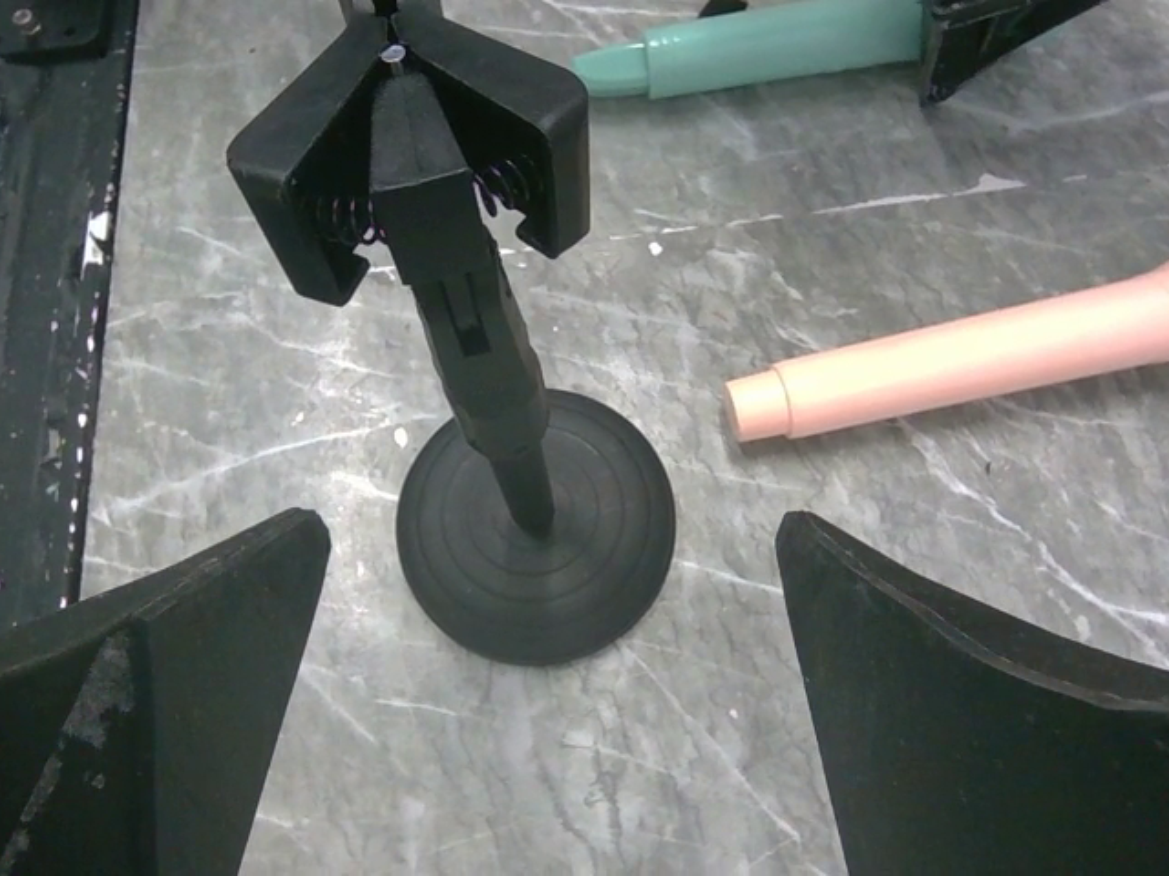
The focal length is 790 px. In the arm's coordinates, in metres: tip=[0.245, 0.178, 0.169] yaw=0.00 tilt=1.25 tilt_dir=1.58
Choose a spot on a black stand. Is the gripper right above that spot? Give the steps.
Black stand: pixel (536, 500)
Spot straight below the gripper: (577, 641)
Error right in the picture ≈ -0.013 m
Error up in the picture ≈ 0.042 m
Picture right, in the arm's axes = (cos(yaw), sin(yaw)) = (cos(0.00), sin(0.00)) = (1.000, 0.000)
Picture up, in the arm's axes = (-sin(yaw), cos(yaw)) = (0.000, 1.000)
Move = error right × picture right + error up × picture up = -0.013 × (1.000, 0.000) + 0.042 × (0.000, 1.000) = (-0.013, 0.042) m
New position = tip + move = (0.245, 0.178) + (-0.013, 0.042) = (0.232, 0.220) m
Distance to move = √((-0.013)² + 0.042²) = 0.044 m
Lined up (within 0.02 m)? 0.044 ≥ 0.02, so no
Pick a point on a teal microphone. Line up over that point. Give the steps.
Teal microphone: pixel (789, 41)
Spot straight below the gripper: (577, 641)
Error right in the picture ≈ 0.100 m
Error up in the picture ≈ 0.267 m
Picture right, in the arm's axes = (cos(yaw), sin(yaw)) = (cos(0.00), sin(0.00)) = (1.000, 0.000)
Picture up, in the arm's axes = (-sin(yaw), cos(yaw)) = (0.000, 1.000)
Move = error right × picture right + error up × picture up = 0.100 × (1.000, 0.000) + 0.267 × (0.000, 1.000) = (0.100, 0.267) m
New position = tip + move = (0.245, 0.178) + (0.100, 0.267) = (0.345, 0.445) m
Distance to move = √(0.100² + 0.267²) = 0.285 m
Already lined up (within 0.02 m)? 0.285 ≥ 0.02, so no
